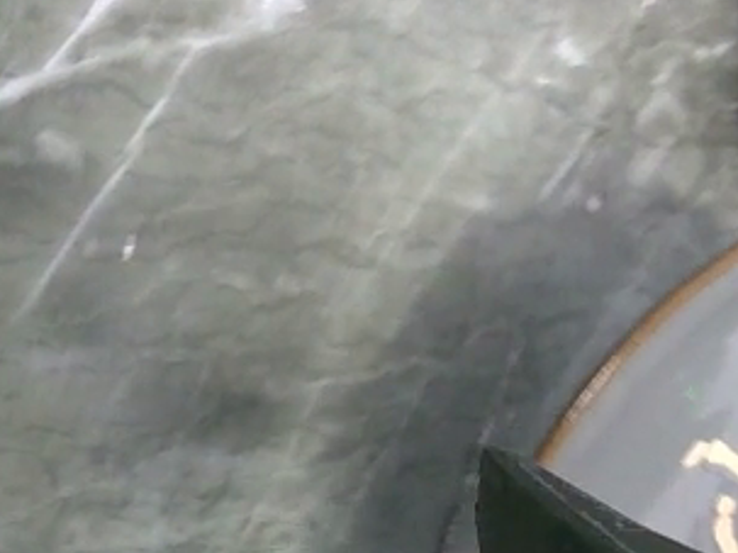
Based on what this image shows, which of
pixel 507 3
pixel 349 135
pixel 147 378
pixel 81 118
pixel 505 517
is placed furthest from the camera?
pixel 507 3

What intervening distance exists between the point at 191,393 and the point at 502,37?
11.0 cm

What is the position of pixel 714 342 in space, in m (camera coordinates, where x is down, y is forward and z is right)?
(0.013, 0.197, 0.067)

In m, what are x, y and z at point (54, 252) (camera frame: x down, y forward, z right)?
(-0.004, 0.165, -0.056)

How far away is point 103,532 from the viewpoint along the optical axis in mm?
184

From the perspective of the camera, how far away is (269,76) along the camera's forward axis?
0.188 metres

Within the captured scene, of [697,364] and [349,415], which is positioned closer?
[697,364]

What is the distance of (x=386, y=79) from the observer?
0.687 feet

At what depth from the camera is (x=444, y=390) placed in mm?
247

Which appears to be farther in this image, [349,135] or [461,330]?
[461,330]

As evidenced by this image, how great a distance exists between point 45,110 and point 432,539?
0.519ft

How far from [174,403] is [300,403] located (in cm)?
3.4

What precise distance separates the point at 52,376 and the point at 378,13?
100 mm

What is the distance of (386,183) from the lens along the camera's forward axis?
21.6 centimetres

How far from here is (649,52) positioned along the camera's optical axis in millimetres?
272

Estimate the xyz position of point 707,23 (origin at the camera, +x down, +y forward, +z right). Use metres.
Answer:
(-0.070, 0.287, 0.093)

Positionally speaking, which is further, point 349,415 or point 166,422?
point 349,415

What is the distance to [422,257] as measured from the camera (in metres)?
0.230

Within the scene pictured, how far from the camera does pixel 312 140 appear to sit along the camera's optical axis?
7.85 inches

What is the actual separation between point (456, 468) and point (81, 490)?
0.112m

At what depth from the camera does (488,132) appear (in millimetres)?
235

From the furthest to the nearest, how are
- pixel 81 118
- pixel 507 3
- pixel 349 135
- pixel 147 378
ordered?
1. pixel 507 3
2. pixel 349 135
3. pixel 147 378
4. pixel 81 118

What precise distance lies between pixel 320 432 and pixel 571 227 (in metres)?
0.093
